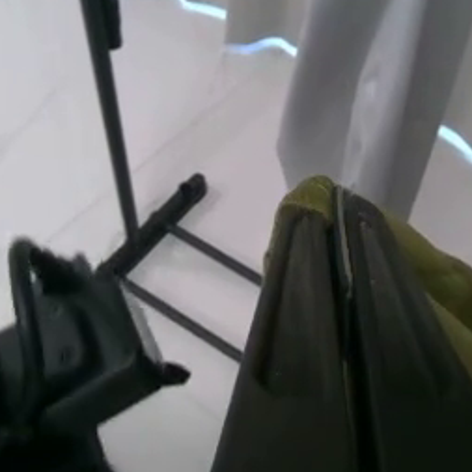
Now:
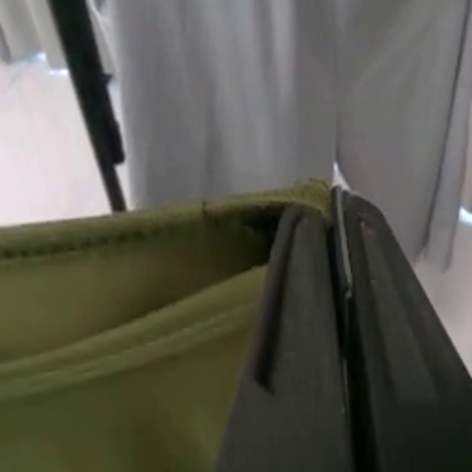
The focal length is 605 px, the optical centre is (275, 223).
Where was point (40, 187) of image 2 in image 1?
[12, 73]
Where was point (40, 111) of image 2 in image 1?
out of view
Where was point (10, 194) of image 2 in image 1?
out of view
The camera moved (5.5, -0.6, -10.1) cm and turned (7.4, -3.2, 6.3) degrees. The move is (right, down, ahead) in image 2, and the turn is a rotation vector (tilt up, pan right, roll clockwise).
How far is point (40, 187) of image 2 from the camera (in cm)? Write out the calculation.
In image 1: (12, 73)
Lens distortion: small
Corrected for the turn = (12, 73) rotated by (-7.4, 3.2, -6.3) degrees = (46, 183)
Parallax in x = 46 - 40 = 6 px, too small to triangulate
Depth ≈ 154.2 cm
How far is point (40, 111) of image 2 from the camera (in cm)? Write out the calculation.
In image 1: out of view, so can't triangulate
Depth ≈ 178.2 cm
